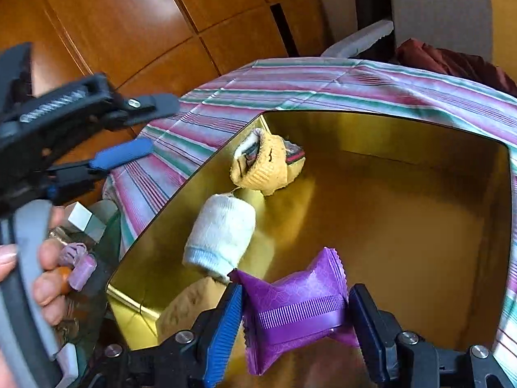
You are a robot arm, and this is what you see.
Which has the lower depth value, the gold box or the yellow sock roll seen at (266, 172)?
the gold box
Say how far the purple pouch seen at (297, 304) is from the yellow sock roll seen at (266, 172).
141 mm
open gripper how much for the yellow sock roll seen at (266, 172)?
64 mm
Compare the white sock roll seen at (221, 235) with the purple pouch: which one is closer to the camera?
the purple pouch
